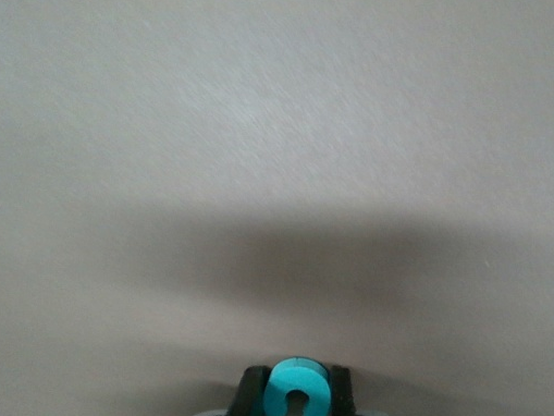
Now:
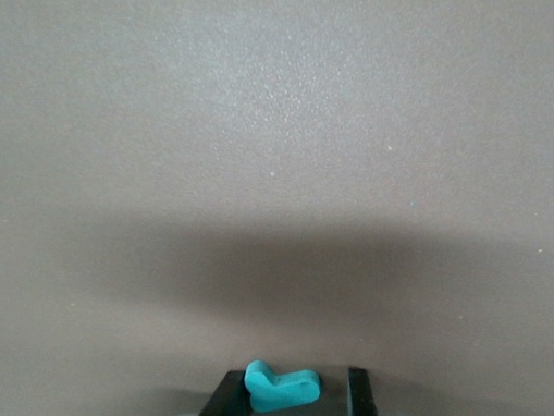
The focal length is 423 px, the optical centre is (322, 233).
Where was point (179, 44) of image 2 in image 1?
[135, 362]
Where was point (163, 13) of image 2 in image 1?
[122, 338]
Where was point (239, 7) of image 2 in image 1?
[186, 332]
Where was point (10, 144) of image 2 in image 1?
out of view
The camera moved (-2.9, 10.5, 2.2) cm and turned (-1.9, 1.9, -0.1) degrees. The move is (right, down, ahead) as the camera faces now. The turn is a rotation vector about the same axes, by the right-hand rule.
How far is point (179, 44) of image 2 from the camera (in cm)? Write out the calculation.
Match in image 1: (135, 362)
Lens distortion: small
Without the rotation = (135, 362) rotated by (1.9, -1.9, 0.1) degrees = (120, 348)
Parallax in y = 348 − 44 = 304 px
Pixels from centre = 348 − 233 = 115 px
Depth = (focal length × move down − pixels from centre × move ahead) ÷ parallax = (423 × 10.5 − 115 × 2.2) ÷ 304 = (4441.5 − 253) ÷ 304 = 4188.5 ÷ 304 = 13.8 cm
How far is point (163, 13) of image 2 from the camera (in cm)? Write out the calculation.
Match in image 1: (122, 338)
Lens distortion: small
Without the rotation = (122, 338) rotated by (1.9, -1.9, 0.1) degrees = (106, 324)
Parallax in y = 324 − 13 = 311 px
Pixels from centre = 324 − 233 = 91 px
Depth = (focal length × move down − pixels from centre × move ahead) ÷ parallax = (423 × 10.5 − 91 × 2.2) ÷ 311 = (4441.5 − 200.2) ÷ 311 = 4241.3 ÷ 311 = 13.6 cm
